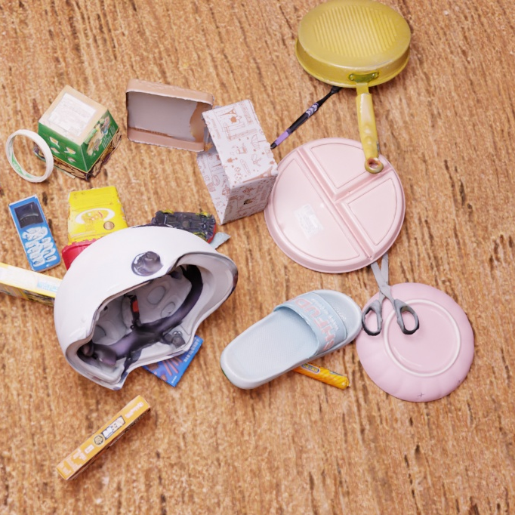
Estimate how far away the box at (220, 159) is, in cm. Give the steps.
Edge pixels: (130, 80), (266, 205)
Physical span ≈ 28.7 cm
Apparent span = √((266 − 130)² + (205 − 80)²) = 185 px
Focal length ≈ 690 px
Depth = focal length × physical span / apparent span = 690 × 28.7 / 185 = 107.0 cm
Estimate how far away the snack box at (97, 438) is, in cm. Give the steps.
Edge pixels: (59, 476), (145, 401)
Physical span ≈ 16.5 cm
Apparent span = √((145 − 59)² + (476 − 401)²) = 114 px
Depth = focal length × physical span / apparent span = 690 × 16.5 / 114 = 99.9 cm
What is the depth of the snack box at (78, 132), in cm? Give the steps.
Edge pixels: (44, 112), (110, 156)
Physical span ≈ 12.6 cm
Apparent span = √((110 − 44)² + (156 − 112)²) = 79 px
Depth = focal length × physical span / apparent span = 690 × 12.6 / 79 = 110.1 cm
